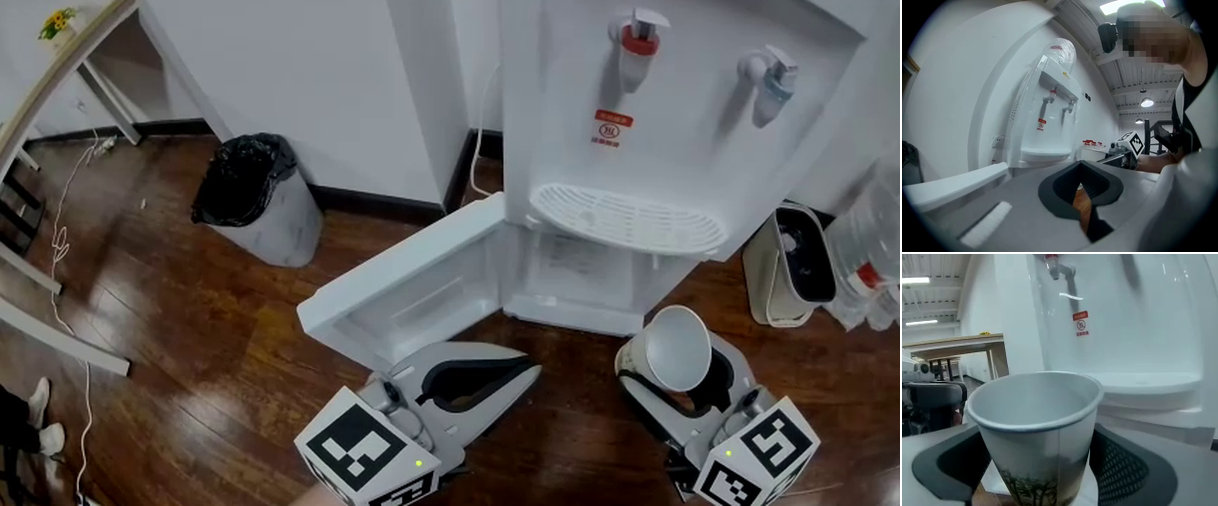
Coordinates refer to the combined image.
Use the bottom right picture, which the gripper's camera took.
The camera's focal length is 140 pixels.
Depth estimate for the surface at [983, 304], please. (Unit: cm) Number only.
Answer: 183.1
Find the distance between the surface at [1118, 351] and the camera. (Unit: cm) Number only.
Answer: 22.1
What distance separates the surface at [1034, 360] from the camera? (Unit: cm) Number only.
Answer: 72.1
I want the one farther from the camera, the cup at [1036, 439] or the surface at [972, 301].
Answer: surface at [972, 301]
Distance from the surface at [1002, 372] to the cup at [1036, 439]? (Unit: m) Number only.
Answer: 1.947
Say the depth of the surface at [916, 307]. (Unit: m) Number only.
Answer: 3.065
